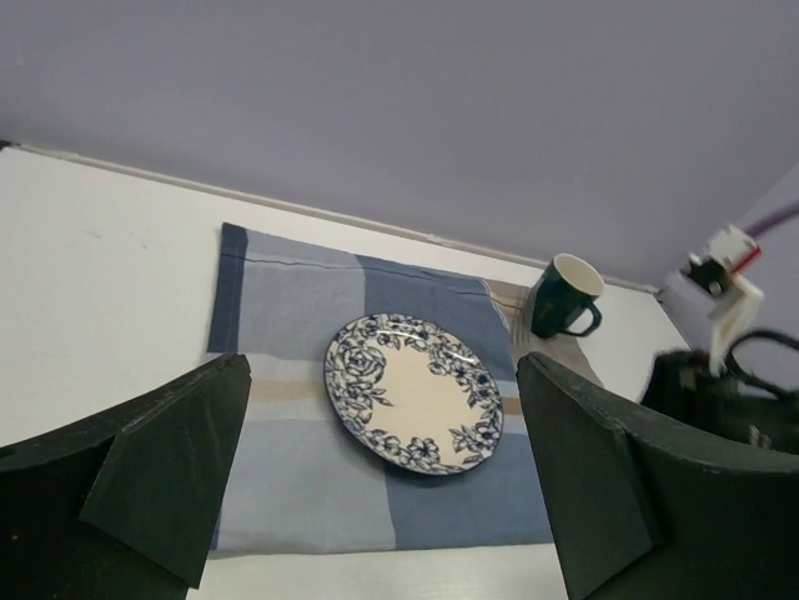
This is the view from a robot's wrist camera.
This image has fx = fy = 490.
<question>Is the plate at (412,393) on the gripper's right or left side?</question>
<answer>Right</answer>
<question>fingers to the cloth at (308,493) how far
In centimeters, please.</question>
<answer>~32.9 cm</answer>
<question>How far must I push the gripper forward so the fingertips line up with the plate? In centimeters, please.</question>
<answer>~19.2 cm</answer>
